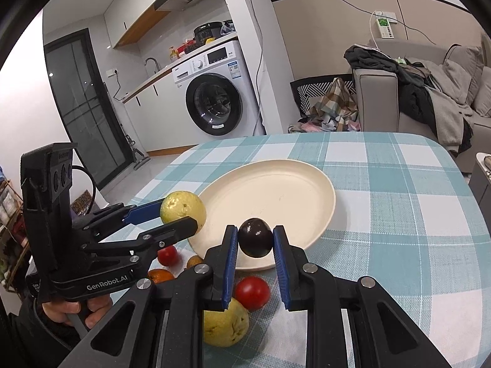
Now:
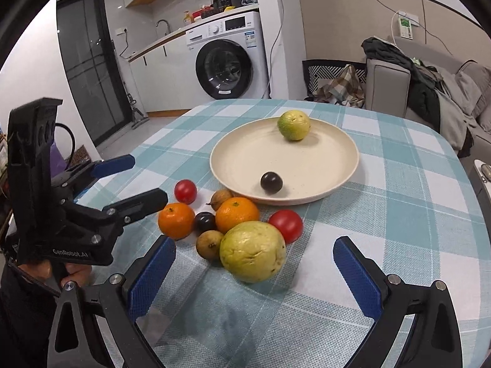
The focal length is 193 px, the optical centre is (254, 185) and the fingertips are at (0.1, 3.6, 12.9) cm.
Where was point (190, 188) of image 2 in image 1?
[170, 251]
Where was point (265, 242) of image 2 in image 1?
[220, 319]
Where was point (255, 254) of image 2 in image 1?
[212, 329]
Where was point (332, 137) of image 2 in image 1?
[310, 178]
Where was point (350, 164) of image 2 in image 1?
[327, 210]
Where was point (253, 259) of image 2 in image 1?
[211, 333]
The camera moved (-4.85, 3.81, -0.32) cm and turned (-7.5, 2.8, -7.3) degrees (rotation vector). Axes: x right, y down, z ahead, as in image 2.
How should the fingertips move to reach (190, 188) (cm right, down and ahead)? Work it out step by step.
Same point in image 1: (170, 251)
Lens distortion: too large to triangulate
Depth by eye ≈ 22.0 cm
Right of the camera ≈ -7.6 cm
Down from the camera ≈ 0.3 cm
From the fingertips = (right, down, depth) - fingertips = (-7.6, 0.3, 22.0) - (0.1, 3.6, 12.9) = (-7.7, -3.3, 9.1) cm
Would closing now pinch that exact spot? no
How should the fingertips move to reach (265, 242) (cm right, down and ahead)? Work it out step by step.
Same point in image 1: (220, 319)
Lens distortion: too large to triangulate
Depth by eye ≈ 12.6 cm
Right of the camera ≈ 0.7 cm
Down from the camera ≈ 3.9 cm
From the fingertips = (right, down, depth) - fingertips = (0.7, 3.9, 12.6) - (0.1, 3.6, 12.9) = (0.6, 0.3, -0.3) cm
Would closing now pinch that exact spot? yes
